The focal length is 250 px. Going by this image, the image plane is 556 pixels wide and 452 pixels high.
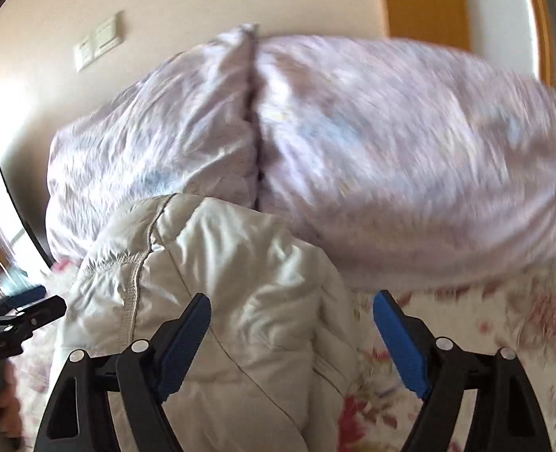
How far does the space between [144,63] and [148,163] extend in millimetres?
262

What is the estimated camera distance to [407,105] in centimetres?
25.1

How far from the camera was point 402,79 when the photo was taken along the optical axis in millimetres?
251

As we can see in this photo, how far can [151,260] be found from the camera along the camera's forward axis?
0.19 metres

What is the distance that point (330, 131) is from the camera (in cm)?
28.9

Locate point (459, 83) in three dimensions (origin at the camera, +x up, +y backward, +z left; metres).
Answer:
(0.197, -0.224, -0.243)

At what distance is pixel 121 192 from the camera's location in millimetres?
382

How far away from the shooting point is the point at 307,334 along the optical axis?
16.1 centimetres

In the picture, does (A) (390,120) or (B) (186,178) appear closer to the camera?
(A) (390,120)

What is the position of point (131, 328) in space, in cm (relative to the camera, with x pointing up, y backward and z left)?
(-7.3, -14.4, 10.7)

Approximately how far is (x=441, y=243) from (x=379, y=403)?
0.722 feet

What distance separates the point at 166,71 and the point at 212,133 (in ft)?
0.71

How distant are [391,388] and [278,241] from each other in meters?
0.17

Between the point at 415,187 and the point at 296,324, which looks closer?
the point at 296,324

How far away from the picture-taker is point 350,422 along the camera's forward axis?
0.16m

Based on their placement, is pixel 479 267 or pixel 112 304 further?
pixel 479 267

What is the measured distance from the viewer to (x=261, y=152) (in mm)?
328

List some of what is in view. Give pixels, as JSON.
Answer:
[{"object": "switch plate", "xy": [97, 44]}]
